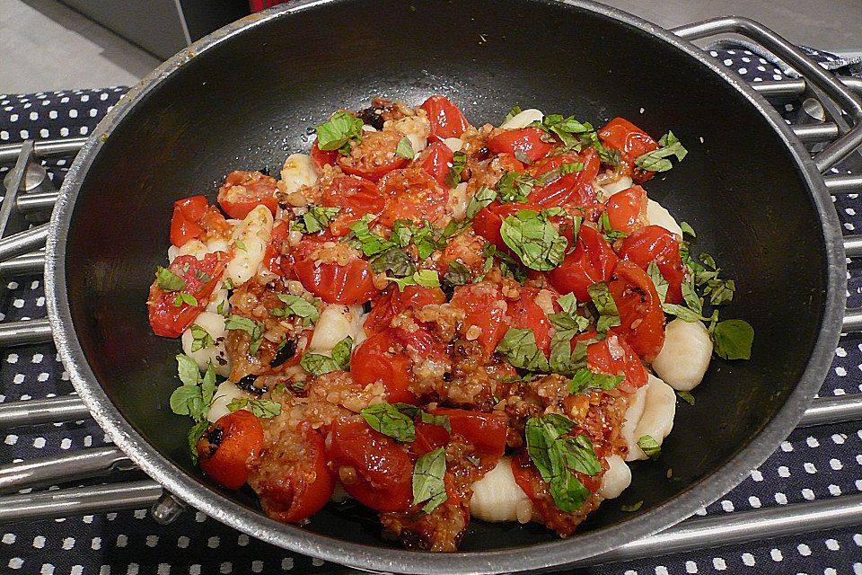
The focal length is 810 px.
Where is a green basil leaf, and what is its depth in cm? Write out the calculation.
Position in the image: (430, 480)
Edges: (426, 512), (435, 449)
Span in pixels = sqrt((435 - 426)^2 + (512 - 449)^2) = 64 px
Physical span: about 1.9 cm
Depth = focal length * physical span / span in pixels = 810 * 1.9 / 64 = 24.0 cm
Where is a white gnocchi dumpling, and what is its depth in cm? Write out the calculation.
Position in the image: (250, 244)
Edges: (234, 285), (264, 206)
Span in pixels = sqrt((264 - 234)^2 + (285 - 206)^2) = 85 px
Physical span: about 3.2 cm
Depth = focal length * physical span / span in pixels = 810 * 3.2 / 85 = 30.5 cm
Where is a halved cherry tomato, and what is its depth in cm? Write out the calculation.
Position in the image: (296, 477)
Edges: (283, 521), (312, 427)
Span in pixels = sqrt((312 - 283)^2 + (521 - 427)^2) = 98 px
Physical span: about 3.0 cm
Depth = focal length * physical span / span in pixels = 810 * 3.0 / 98 = 24.8 cm
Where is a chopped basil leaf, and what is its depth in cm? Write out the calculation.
Position in the image: (534, 239)
Edges: (506, 216), (560, 262)
Span in pixels = sqrt((560 - 506)^2 + (262 - 216)^2) = 71 px
Physical span: about 2.5 cm
Depth = focal length * physical span / span in pixels = 810 * 2.5 / 71 = 28.5 cm
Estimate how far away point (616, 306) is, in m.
0.280
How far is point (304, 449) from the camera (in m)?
0.248
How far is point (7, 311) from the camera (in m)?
0.328
